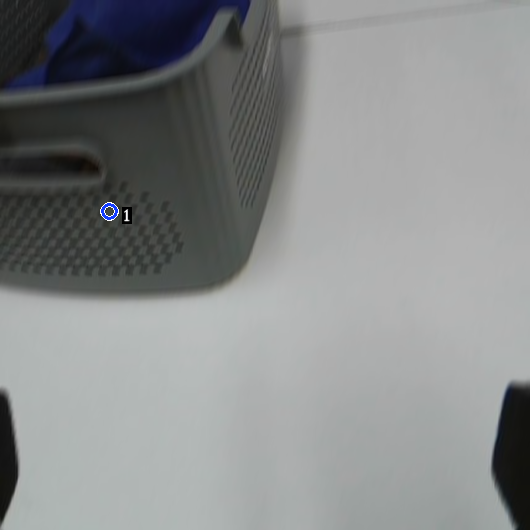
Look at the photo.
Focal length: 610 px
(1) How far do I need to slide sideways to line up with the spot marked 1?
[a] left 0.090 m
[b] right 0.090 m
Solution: [a]
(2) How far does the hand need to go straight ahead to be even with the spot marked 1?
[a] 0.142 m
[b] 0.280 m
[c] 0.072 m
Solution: [b]
